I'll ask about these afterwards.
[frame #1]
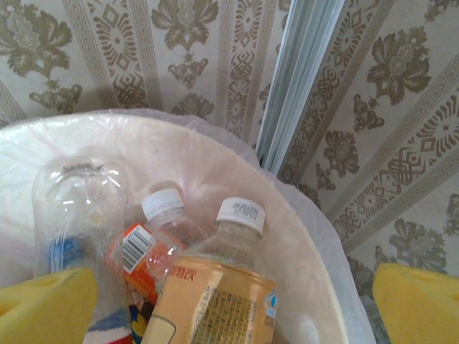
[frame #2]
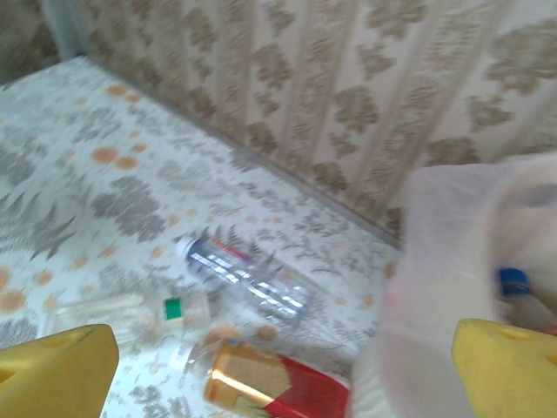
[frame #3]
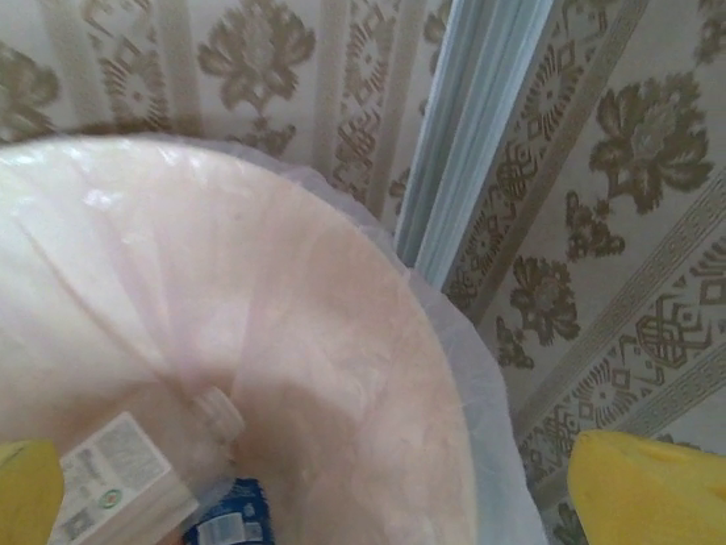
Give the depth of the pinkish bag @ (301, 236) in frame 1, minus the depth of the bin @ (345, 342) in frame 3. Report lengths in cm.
-7.7 cm
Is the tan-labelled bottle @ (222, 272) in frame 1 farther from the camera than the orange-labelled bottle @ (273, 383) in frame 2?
no
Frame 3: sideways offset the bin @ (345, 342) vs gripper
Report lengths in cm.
1.6 cm right
